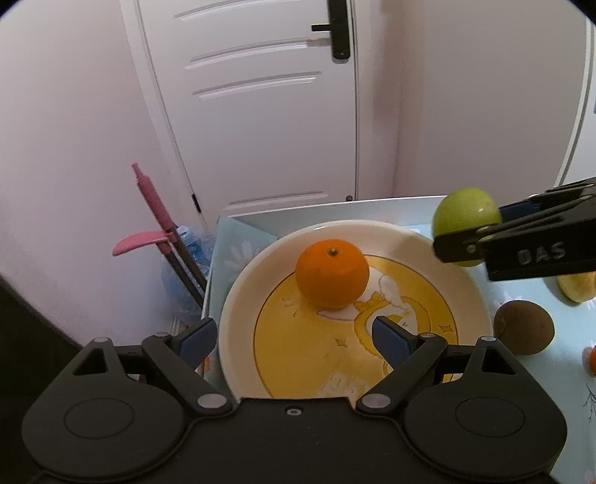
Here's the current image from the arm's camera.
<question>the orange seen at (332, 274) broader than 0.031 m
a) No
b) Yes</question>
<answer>b</answer>
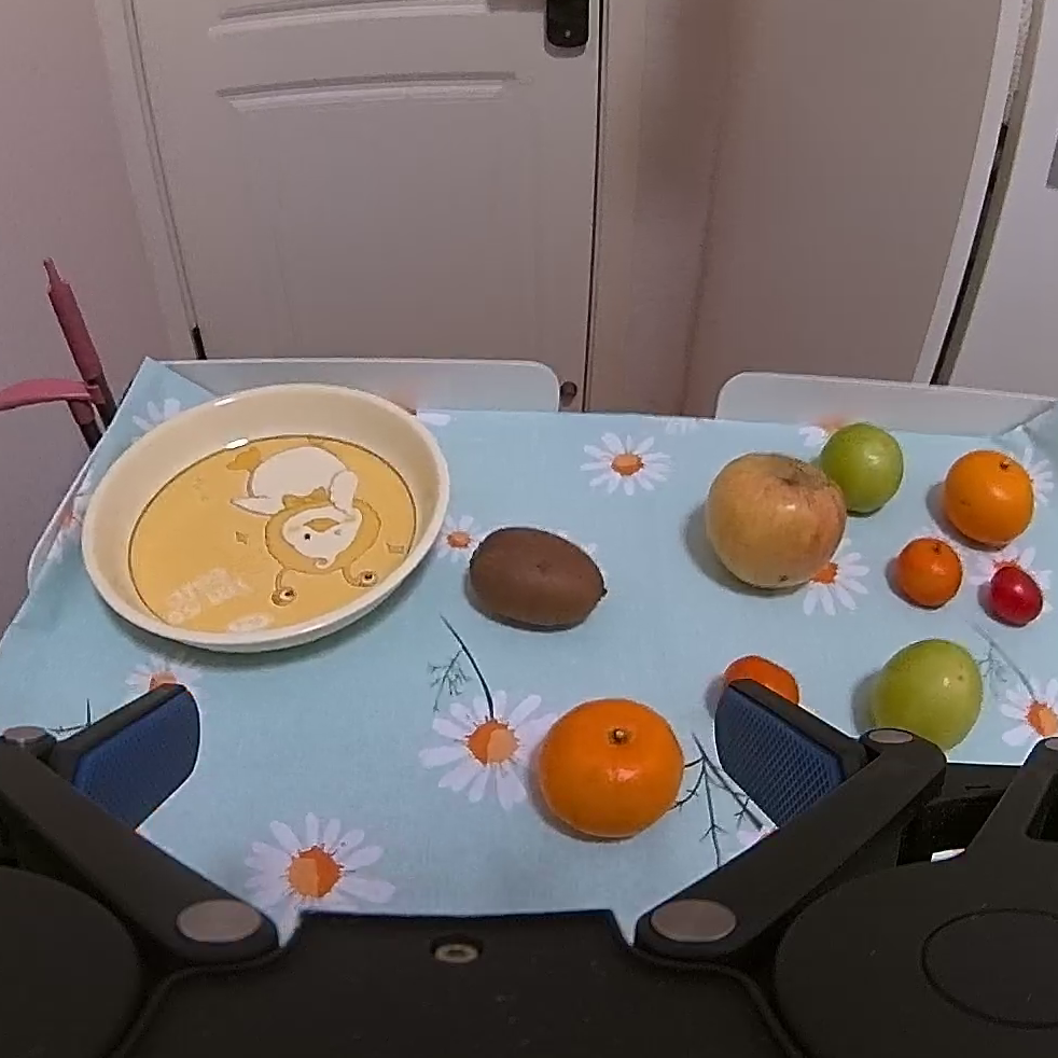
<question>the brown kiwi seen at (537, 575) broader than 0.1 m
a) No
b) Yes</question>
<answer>a</answer>
